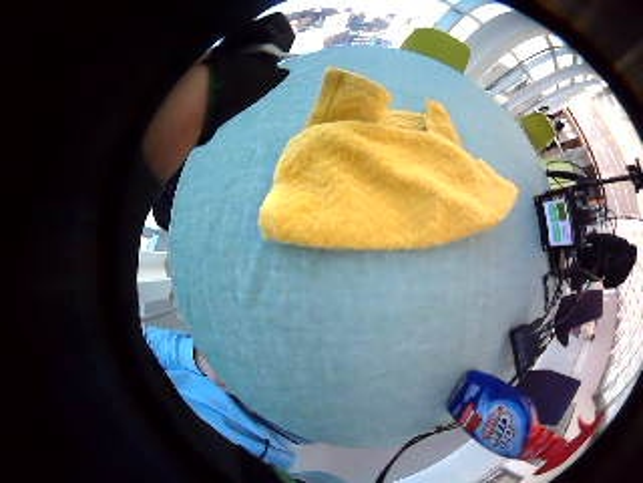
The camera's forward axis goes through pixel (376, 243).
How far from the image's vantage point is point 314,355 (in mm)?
126

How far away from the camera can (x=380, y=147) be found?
14.3cm

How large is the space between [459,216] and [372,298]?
0.118 m

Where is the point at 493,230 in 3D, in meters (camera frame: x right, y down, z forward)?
(0.159, -0.018, 0.189)

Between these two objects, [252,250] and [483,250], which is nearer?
[252,250]

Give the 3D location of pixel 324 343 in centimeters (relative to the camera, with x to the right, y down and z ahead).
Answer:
(-4.9, 9.3, 13.1)

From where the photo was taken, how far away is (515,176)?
218mm

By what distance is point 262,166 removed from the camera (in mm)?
134

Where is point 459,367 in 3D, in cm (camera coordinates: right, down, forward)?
(10.8, 16.3, 15.8)

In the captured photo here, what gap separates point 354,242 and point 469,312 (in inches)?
6.27

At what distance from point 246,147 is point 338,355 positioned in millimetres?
247

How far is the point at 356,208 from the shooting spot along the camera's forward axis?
0.464ft

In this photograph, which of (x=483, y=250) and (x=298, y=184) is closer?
(x=298, y=184)

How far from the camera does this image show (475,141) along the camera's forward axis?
206 mm

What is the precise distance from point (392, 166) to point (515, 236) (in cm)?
21.5

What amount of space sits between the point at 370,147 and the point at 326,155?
42 millimetres

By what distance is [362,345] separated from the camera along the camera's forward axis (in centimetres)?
14.0

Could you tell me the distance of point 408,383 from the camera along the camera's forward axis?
0.143m

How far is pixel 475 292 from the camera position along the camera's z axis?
173 millimetres

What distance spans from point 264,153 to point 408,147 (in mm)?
158
